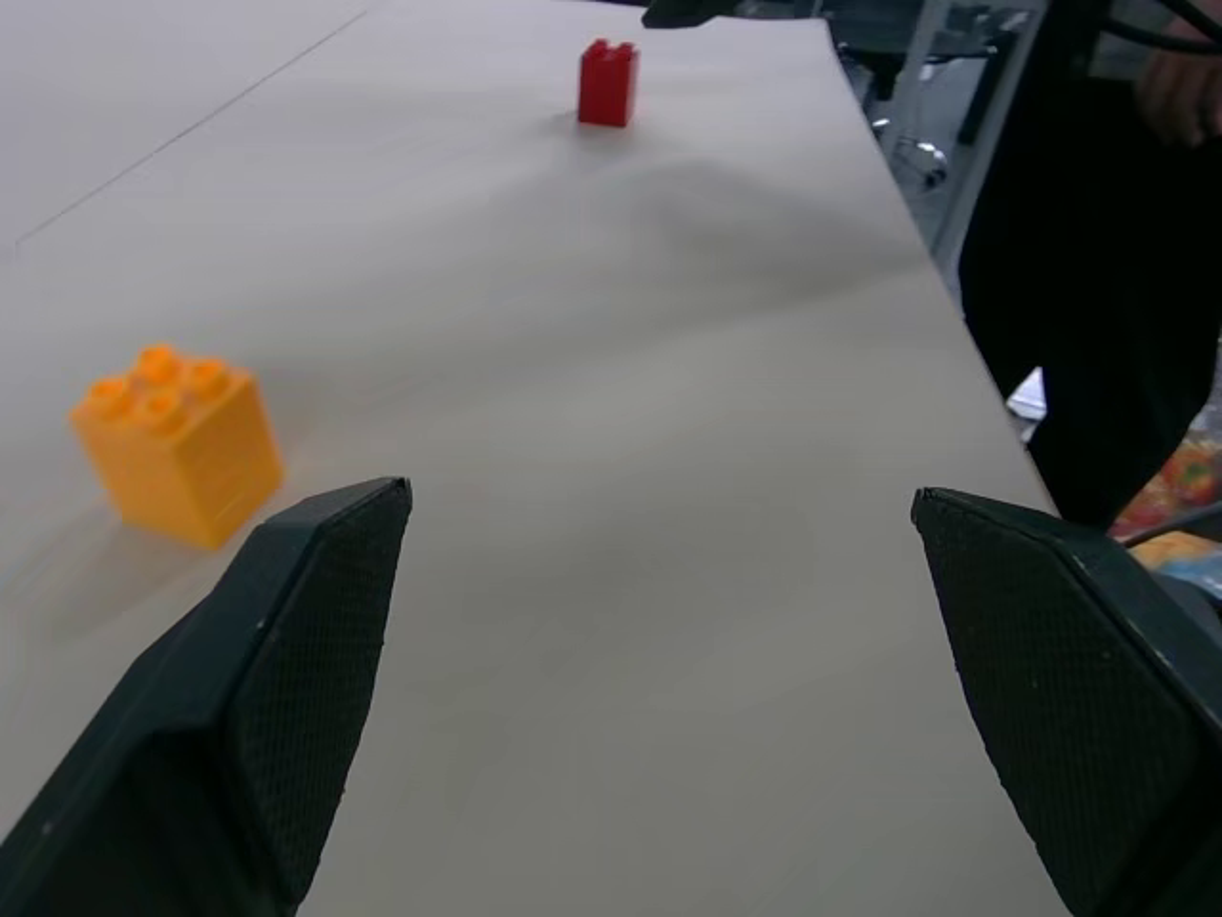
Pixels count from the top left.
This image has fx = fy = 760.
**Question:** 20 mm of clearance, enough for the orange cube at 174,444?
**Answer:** no

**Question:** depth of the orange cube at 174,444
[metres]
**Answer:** 0.172 m

